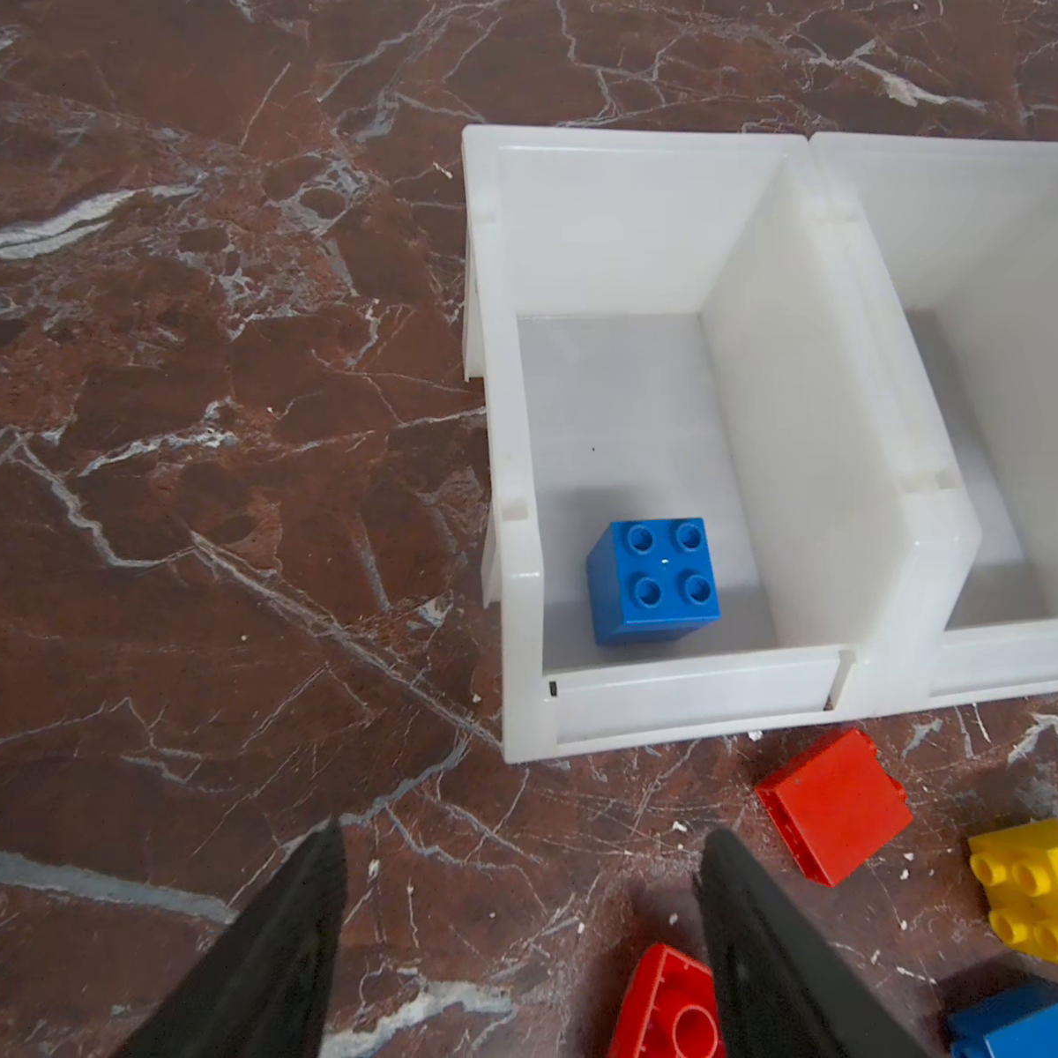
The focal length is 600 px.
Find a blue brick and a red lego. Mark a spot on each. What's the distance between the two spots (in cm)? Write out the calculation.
Blue brick: at (1027, 1023), depth: about 18.4 cm
Red lego: at (833, 799), depth: about 19.8 cm
Difference in the image plane: about 7.9 cm
Depth difference = 19.8 - 18.4 = 1.4 cm
Distance = sqrt(difference in the image plane^2 + depth difference^2) = sqrt(7.9^2 + 1.4^2) = 8.0 cm
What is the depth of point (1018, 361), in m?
0.250
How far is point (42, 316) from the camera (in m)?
0.239
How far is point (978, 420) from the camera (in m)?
0.271
